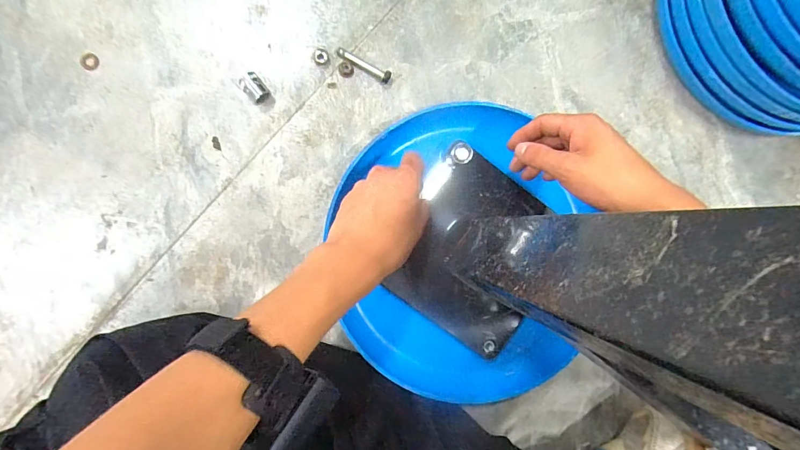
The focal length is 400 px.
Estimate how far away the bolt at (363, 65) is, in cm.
40.9
